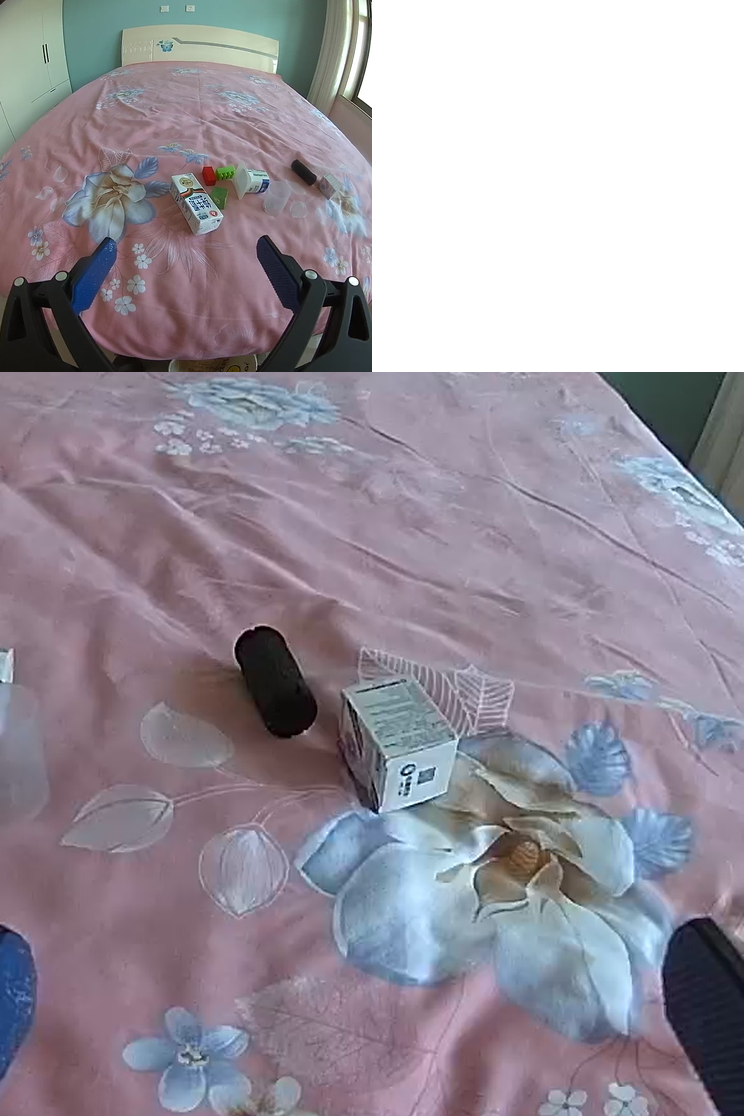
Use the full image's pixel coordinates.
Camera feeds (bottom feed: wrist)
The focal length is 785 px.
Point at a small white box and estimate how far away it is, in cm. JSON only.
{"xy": [398, 747], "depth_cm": 39.8}
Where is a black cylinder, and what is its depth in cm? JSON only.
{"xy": [277, 678], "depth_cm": 45.1}
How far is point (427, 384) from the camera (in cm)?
116.3
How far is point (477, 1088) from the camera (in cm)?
30.4
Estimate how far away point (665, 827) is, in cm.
45.3
